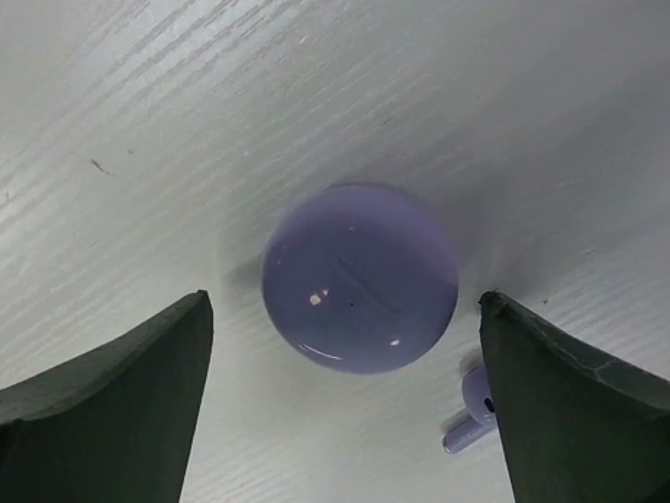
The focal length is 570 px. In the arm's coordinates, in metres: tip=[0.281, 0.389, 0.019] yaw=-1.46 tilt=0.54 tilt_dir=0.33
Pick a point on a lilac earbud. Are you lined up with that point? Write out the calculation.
Lilac earbud: pixel (472, 413)
Where the gripper would land: (345, 303)
Offset right in the picture ~ 0.035 m
Offset up in the picture ~ -0.030 m
Picture right, in the arm's axes = (cos(yaw), sin(yaw)) = (cos(-1.46), sin(-1.46)) = (0.111, -0.994)
Picture up, in the arm's axes = (-sin(yaw), cos(yaw)) = (0.994, 0.111)
Move = offset right * picture right + offset up * picture up = 0.035 * (0.111, -0.994) + (-0.030) * (0.994, 0.111) = (-0.026, -0.038) m
New position = tip + move = (0.281, 0.389) + (-0.026, -0.038) = (0.255, 0.351) m
Length of the move = sqrt((-0.026)**2 + (-0.038)**2) = 0.046 m
Lined up (within 0.02 m)? 0.046 >= 0.02, so no
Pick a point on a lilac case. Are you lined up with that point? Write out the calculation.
Lilac case: pixel (360, 279)
Where the gripper would land: (345, 303)
Offset right in the picture ~ 0.005 m
Offset up in the picture ~ 0.012 m
Picture right, in the arm's axes = (cos(yaw), sin(yaw)) = (cos(-1.46), sin(-1.46)) = (0.111, -0.994)
Picture up, in the arm's axes = (-sin(yaw), cos(yaw)) = (0.994, 0.111)
Move = offset right * picture right + offset up * picture up = 0.005 * (0.111, -0.994) + 0.012 * (0.994, 0.111) = (0.012, -0.004) m
New position = tip + move = (0.281, 0.389) + (0.012, -0.004) = (0.293, 0.385) m
Length of the move = sqrt(0.012**2 + (-0.004)**2) = 0.013 m
Lined up (within 0.02 m)? 0.013 < 0.02, so yes
